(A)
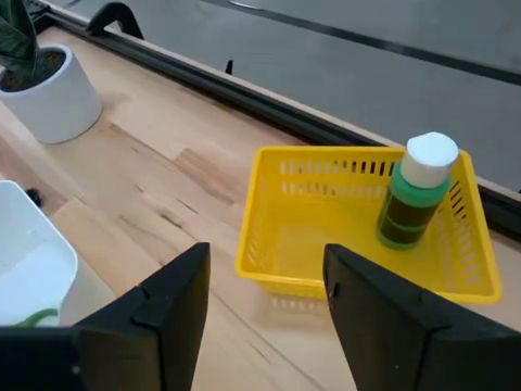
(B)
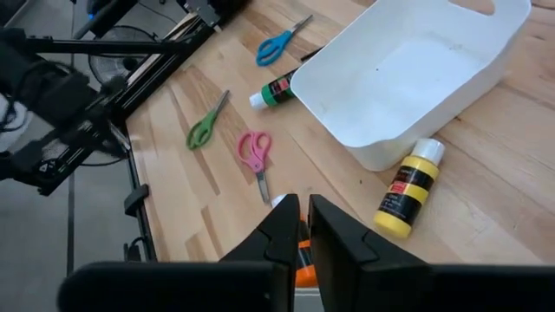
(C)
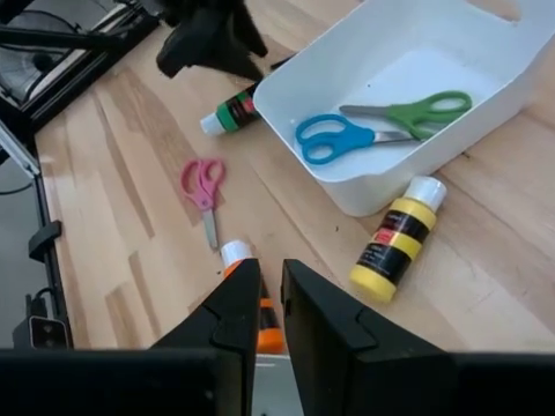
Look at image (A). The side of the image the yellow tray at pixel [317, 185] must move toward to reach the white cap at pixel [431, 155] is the right.
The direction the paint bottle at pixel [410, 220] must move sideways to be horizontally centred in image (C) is left.
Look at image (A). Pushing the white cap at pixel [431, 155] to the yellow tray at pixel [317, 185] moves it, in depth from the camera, farther
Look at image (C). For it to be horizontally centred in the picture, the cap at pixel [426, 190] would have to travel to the left.
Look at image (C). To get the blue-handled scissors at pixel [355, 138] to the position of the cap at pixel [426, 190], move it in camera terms 33 mm to the right, 52 mm down and 68 mm back.
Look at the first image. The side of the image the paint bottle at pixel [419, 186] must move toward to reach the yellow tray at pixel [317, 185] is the left.
